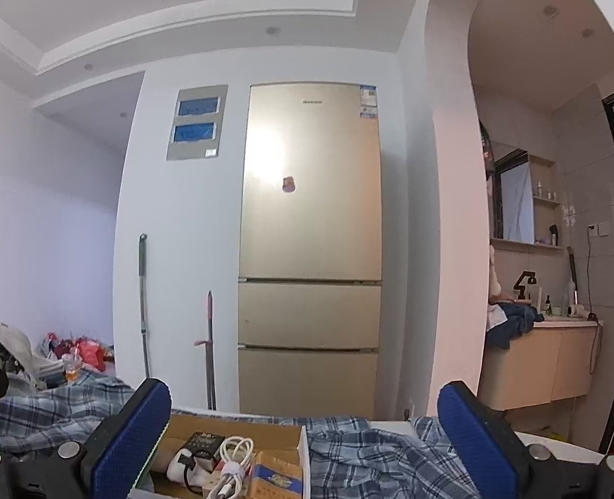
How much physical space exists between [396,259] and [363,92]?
0.88 metres

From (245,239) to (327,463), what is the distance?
912 millimetres

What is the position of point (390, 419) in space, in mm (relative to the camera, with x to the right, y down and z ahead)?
(480, 943, 1576)

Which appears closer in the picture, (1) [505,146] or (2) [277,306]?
(2) [277,306]

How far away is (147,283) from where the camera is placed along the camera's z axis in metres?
1.68

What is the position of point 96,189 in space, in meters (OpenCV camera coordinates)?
(-2.310, -0.736, 2.954)

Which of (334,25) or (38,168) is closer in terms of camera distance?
(334,25)

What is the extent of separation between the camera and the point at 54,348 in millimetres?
2139

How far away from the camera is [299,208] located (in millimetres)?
1168

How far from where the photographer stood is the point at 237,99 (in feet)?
5.81

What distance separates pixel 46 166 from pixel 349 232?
115.55 inches

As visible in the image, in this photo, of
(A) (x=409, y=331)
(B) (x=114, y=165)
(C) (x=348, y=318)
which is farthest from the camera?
(B) (x=114, y=165)

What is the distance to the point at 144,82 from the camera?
1.81m

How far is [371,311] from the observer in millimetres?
1123

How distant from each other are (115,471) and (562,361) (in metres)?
1.74

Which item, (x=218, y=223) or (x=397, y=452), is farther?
(x=218, y=223)

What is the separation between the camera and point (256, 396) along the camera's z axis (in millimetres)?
1103

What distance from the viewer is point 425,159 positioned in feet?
4.65

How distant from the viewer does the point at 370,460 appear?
0.33 meters

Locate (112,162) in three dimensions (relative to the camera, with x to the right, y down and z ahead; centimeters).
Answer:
(-227.3, -109.6, 320.7)

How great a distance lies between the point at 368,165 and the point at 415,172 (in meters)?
0.52

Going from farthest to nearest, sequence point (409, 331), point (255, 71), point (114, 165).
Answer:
1. point (114, 165)
2. point (255, 71)
3. point (409, 331)

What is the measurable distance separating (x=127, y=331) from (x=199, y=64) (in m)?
1.77
